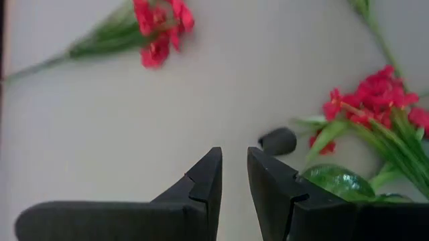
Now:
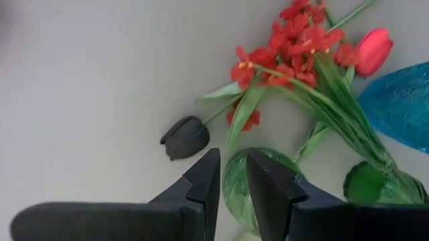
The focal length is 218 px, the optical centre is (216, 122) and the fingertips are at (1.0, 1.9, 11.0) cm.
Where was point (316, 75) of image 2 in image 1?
[391, 123]
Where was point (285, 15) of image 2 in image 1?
[370, 79]
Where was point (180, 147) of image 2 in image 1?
[272, 147]
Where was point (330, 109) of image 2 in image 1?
[402, 153]
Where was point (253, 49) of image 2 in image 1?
[342, 94]
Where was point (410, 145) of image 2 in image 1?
out of view
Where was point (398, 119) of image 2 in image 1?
out of view
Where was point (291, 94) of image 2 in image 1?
[367, 133]
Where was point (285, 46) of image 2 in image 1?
[368, 98]
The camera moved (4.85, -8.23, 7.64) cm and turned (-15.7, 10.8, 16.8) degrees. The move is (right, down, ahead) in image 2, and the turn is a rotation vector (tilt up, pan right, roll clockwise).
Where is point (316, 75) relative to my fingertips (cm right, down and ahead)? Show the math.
Match in image 1: (391, 123)
Lens distortion: small
Without the rotation = (391, 123) rotated by (15.7, -10.8, -16.8) degrees = (326, 23)
Parallax in y = 23 − 75 = -52 px
Pixels from centre = 23 − 122 = -99 px
Depth = (focal length × move down − pixels from centre × move ahead) / parallax = (218 × (-8.23) − (-99) × 7.64) / (-52) = (-1794.14 − (-756.36)) / (-52) = -1037.78 / (-52) = 20.0 cm
Right of the camera = (x − centre x) × depth / focal length = (316 − 216) × 20.0 / 218 = 9.2 cm
Down from the camera = (y − centre y) × depth / focal length = (75 − 122) × 20.0 / 218 = -4.3 cm
Offset = (right, down, depth) − fingertips = (9.2, -4.3, 20.0) − (1.0, 1.9, 11.0) = (8.2, -6.2, 9.0) cm
Between the fingers? no
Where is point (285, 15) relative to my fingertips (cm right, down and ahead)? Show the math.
Match in image 1: (370, 79)
Lens distortion: small
Without the rotation = (370, 79) rotated by (15.7, -10.8, -16.8) degrees = (302, -19)
Parallax in y = -19 − 15 = -34 px
Pixels from centre = -19 − 122 = -141 px
Depth = (focal length × move down − pixels from centre × move ahead) / parallax = (218 × (-8.23) − (-141) × 7.64) / (-34) = (-1794.14 − (-1077.24)) / (-34) = -716.9 / (-34) = 21.1 cm
Right of the camera ≈ 6.8 cm
Down from the camera ≈ -10.5 cm
Offset = (right, down, depth) − fingertips = (6.8, -10.5, 21.1) − (1.0, 1.9, 11.0) = (5.8, -12.4, 10.1) cm
Between the fingers? no
